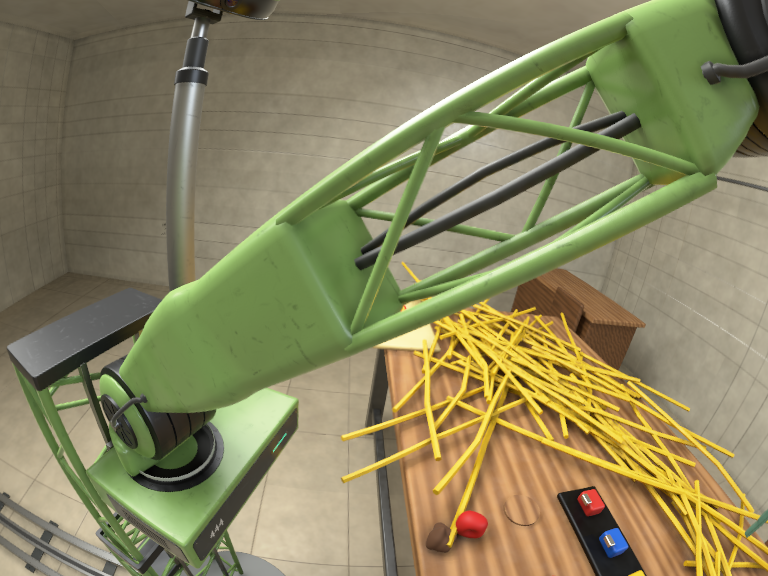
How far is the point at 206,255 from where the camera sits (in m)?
3.54

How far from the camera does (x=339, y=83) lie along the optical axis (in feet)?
9.89

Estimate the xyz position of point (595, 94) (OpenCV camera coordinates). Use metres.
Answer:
(2.462, -2.253, 3.134)

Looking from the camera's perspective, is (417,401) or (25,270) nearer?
(417,401)

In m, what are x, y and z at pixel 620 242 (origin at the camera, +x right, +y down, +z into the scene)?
(2.996, -0.576, 3.725)

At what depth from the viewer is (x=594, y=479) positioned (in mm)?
809

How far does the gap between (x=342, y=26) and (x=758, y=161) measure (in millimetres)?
4152

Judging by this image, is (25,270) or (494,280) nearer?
(494,280)

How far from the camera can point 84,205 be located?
3.15 meters

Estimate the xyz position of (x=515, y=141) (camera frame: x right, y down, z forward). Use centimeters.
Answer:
(139.6, -155.5, 332.6)

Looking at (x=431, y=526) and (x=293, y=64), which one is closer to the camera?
(x=431, y=526)

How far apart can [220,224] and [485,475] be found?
350.1 cm

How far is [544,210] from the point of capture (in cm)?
362.3

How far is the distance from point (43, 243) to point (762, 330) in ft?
24.57

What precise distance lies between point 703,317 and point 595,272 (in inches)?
66.63

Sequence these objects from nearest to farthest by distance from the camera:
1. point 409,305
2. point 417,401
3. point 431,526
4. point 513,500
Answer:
point 431,526
point 513,500
point 417,401
point 409,305

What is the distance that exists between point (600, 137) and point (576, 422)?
3.831 feet

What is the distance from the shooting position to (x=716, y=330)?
86.18 inches

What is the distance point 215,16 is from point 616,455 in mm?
1495

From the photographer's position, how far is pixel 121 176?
3.10m

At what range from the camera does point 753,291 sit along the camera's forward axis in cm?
179.9

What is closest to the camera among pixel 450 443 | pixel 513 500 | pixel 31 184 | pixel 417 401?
pixel 513 500

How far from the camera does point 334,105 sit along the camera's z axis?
3.09 meters
